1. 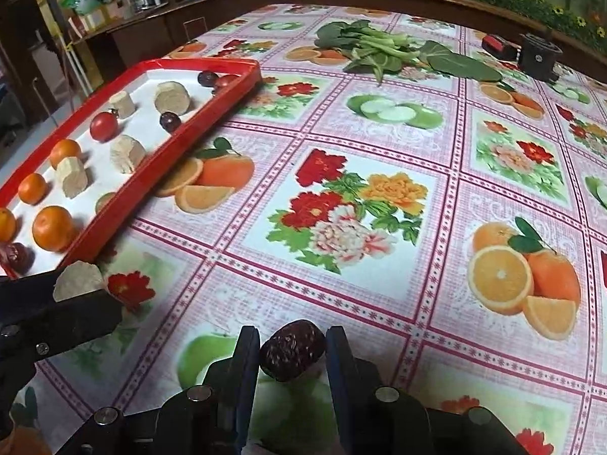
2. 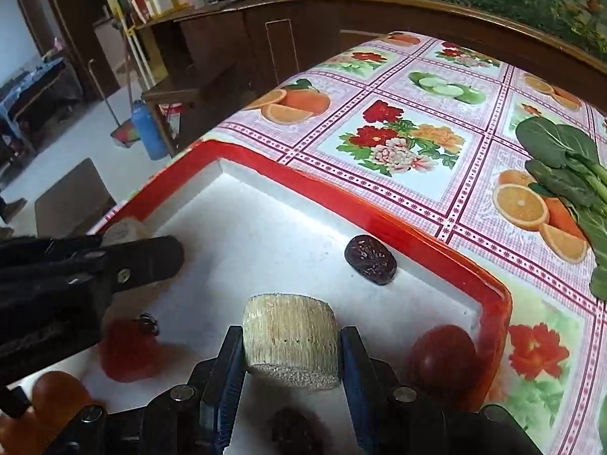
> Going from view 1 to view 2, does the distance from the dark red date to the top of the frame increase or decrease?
decrease
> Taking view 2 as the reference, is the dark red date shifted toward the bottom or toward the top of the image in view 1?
toward the bottom
